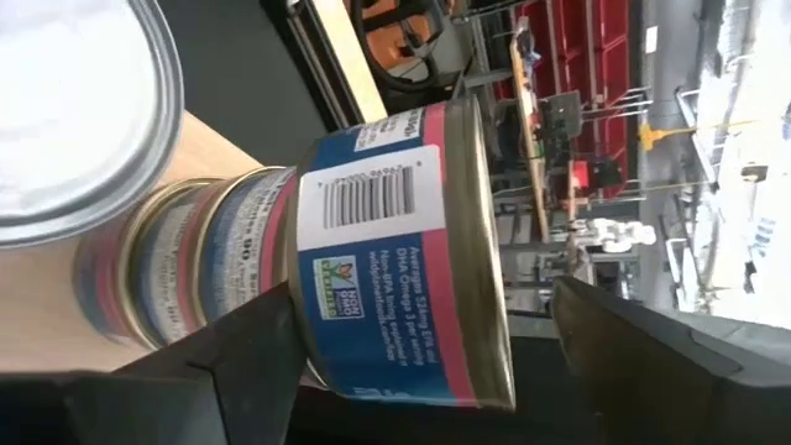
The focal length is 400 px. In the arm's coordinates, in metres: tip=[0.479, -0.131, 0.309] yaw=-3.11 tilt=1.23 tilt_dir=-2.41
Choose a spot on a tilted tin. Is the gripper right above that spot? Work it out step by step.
Tilted tin: pixel (396, 247)
Going straight down, the gripper lands at: (100, 310)
Gap right in the image ≈ -0.027 m (measured in the arm's xy plane; from this camera angle, the point appears right of the landing spot)
Gap up in the image ≈ 0.006 m
Image right, in the arm's axes = (cos(yaw), sin(yaw)) = (cos(-3.11), sin(-3.11)) = (-1.000, -0.032)
Image up, in the arm's axes = (-sin(yaw), cos(yaw)) = (0.032, -1.000)
Move = gap right * image right + gap up * image up = -0.027 * (-1.000, -0.032) + 0.006 * (0.032, -1.000) = (0.027, -0.005) m
Goal = tip + move = (0.479, -0.131) + (0.027, -0.005) = (0.506, -0.136) m
Length of the move = sqrt(0.027^2 + (-0.005)^2) = 0.027 m
Lined up (within 0.02 m)? 0.027 >= 0.02, so no
